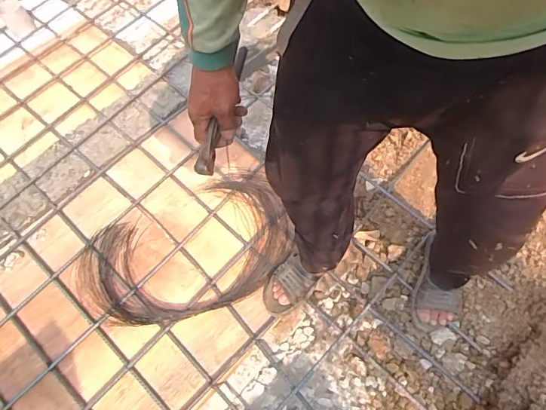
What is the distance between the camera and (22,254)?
3.899ft

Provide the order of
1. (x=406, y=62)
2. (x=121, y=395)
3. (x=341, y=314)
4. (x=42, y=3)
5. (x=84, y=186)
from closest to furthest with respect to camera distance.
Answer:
(x=406, y=62) → (x=121, y=395) → (x=341, y=314) → (x=84, y=186) → (x=42, y=3)

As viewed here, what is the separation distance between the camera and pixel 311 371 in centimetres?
102.3

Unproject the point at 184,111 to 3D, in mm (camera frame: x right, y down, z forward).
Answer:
(-290, -307, 1377)

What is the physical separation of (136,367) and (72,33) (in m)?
1.29

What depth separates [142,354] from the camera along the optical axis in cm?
104.4

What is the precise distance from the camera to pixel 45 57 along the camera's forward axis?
156.0 cm

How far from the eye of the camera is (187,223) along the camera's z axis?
3.932 feet

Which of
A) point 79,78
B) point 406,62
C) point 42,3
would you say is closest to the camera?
point 406,62

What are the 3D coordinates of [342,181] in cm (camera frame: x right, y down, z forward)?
(11.5, -3.9, 69.2)

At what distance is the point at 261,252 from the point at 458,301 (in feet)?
1.69

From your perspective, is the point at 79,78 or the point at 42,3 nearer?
the point at 79,78

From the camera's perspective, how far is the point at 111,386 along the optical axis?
3.316ft

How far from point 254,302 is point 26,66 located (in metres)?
1.24

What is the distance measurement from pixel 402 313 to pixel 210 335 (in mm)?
495

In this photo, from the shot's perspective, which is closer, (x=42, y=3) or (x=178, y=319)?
(x=178, y=319)

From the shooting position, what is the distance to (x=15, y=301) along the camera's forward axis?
3.679ft

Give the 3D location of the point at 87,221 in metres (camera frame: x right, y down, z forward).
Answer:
(-0.540, 0.047, 1.222)

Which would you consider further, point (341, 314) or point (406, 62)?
point (341, 314)

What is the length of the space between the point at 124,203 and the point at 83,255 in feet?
0.61

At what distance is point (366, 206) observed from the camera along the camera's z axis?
1226 millimetres

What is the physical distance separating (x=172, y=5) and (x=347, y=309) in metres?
1.36

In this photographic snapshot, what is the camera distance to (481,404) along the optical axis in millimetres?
939
